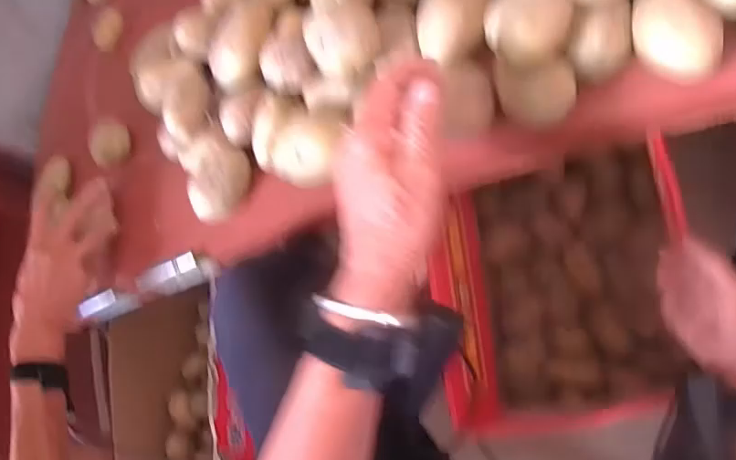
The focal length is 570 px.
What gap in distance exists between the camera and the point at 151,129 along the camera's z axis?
0.610 m

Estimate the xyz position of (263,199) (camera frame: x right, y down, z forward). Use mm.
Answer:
(-94, -28, 500)

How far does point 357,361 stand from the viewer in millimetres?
298

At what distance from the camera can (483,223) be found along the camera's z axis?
77.5cm

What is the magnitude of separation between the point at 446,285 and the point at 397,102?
32.6 centimetres

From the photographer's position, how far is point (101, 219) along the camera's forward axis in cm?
57.3

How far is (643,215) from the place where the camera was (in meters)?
0.667

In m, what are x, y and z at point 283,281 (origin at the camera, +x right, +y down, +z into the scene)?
(-0.074, 0.043, 0.483)

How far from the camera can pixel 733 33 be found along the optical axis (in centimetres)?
31.7

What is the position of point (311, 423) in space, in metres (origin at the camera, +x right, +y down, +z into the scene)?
(-0.034, 0.102, 0.290)

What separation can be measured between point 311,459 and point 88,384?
1017 millimetres

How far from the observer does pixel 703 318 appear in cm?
40.4

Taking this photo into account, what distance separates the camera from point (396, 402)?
336 mm

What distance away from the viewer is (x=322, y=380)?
0.296 metres
